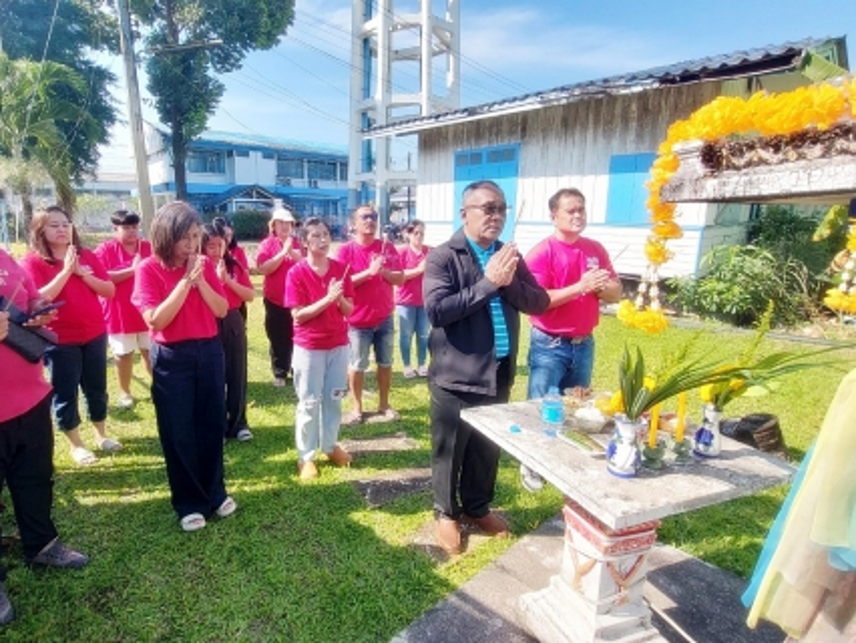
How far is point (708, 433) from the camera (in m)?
2.18
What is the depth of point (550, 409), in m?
2.45
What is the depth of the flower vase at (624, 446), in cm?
197.7
